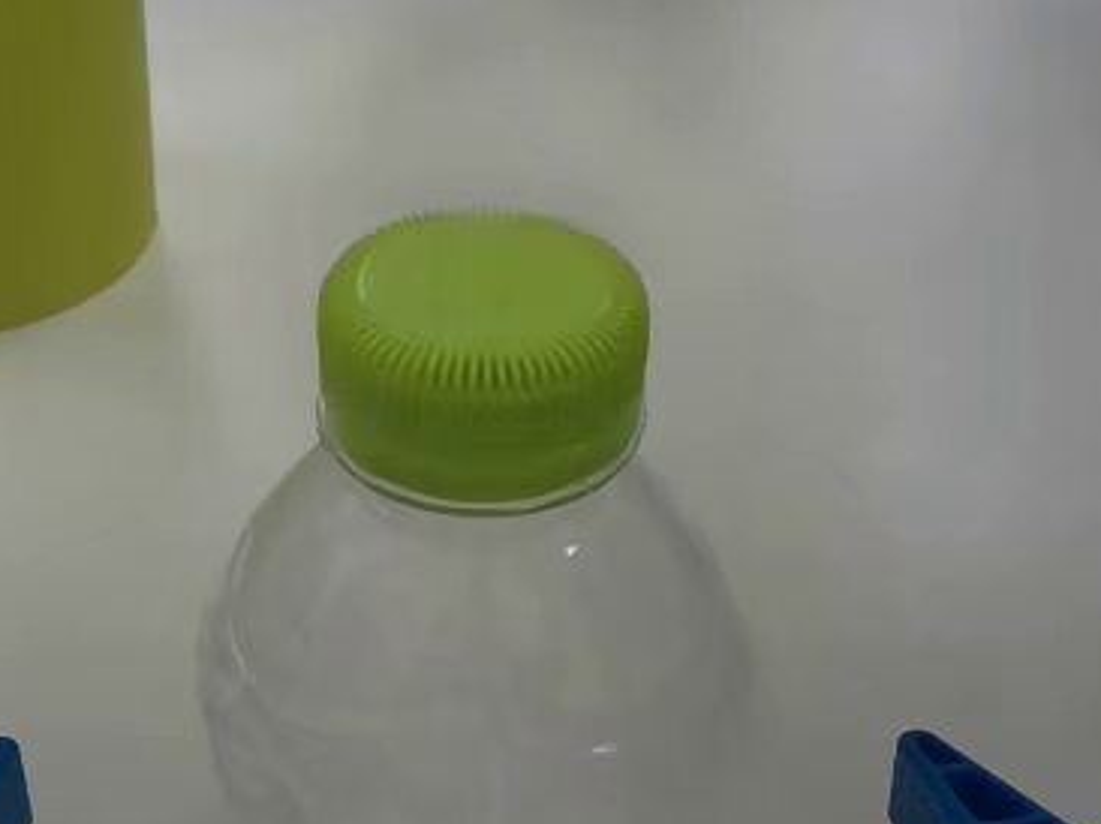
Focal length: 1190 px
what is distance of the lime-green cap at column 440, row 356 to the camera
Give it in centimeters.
10.1 centimeters
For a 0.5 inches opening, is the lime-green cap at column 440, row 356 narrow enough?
no
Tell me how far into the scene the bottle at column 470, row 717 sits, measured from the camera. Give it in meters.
0.116 meters
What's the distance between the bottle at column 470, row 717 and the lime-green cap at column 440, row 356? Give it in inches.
1.5 inches
